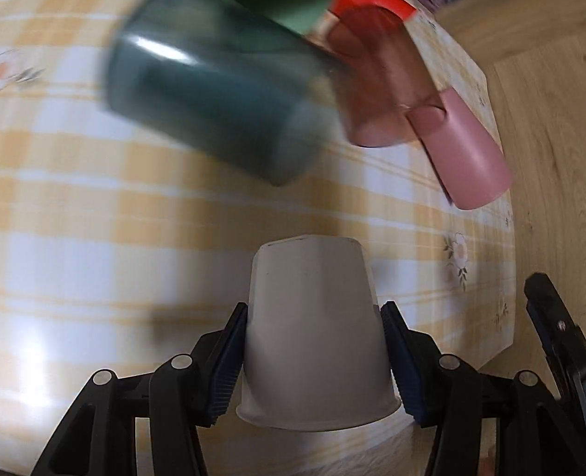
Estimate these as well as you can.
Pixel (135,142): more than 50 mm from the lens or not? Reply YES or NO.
YES.
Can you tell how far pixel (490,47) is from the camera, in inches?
Looks like 15.0 in.
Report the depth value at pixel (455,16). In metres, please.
That's 0.374 m.
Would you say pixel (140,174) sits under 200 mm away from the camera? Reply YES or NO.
YES.
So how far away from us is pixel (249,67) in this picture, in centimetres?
It's 8.4 cm away.
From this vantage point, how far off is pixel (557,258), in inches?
Maybe 13.0 in.
